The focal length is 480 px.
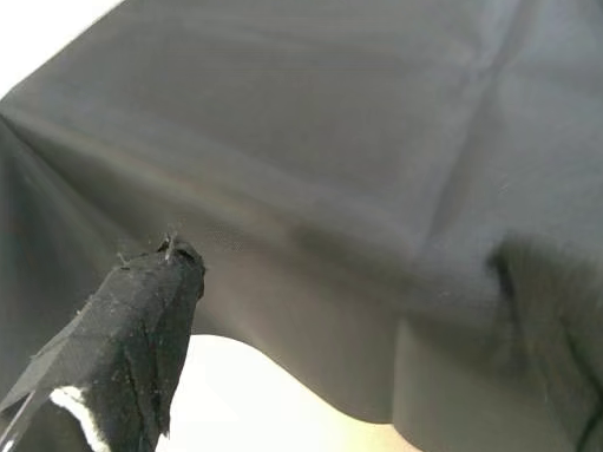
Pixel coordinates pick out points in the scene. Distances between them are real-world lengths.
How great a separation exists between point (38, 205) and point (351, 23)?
6.02 inches

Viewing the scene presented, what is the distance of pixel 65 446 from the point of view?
59 millimetres

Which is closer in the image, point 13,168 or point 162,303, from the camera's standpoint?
point 162,303

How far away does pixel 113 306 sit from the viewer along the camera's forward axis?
0.234ft

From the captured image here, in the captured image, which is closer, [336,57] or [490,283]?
[490,283]

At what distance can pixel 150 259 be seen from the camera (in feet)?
0.287

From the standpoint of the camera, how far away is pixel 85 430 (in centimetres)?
6.1

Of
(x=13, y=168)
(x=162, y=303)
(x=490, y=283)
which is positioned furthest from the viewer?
(x=13, y=168)

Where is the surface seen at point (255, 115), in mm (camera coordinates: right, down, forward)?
(-16, -38, 166)

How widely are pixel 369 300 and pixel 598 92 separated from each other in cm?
9.8

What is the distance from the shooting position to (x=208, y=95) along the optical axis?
0.178 m

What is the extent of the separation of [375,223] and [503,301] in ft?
0.127

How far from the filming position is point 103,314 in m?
0.070

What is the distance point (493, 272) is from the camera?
10.4 centimetres

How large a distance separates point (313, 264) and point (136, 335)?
75mm

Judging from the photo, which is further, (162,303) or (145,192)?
(145,192)

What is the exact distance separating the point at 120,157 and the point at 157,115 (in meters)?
0.020

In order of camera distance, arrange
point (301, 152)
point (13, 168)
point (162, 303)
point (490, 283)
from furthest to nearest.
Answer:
point (13, 168) > point (301, 152) > point (490, 283) > point (162, 303)

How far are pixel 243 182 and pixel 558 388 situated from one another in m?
0.100

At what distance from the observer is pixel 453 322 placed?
107 mm

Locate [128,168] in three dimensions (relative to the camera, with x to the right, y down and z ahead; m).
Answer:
(-0.062, -0.021, 0.173)

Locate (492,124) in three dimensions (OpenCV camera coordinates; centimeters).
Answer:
(5.8, -3.1, 14.2)

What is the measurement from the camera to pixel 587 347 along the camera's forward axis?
0.072m
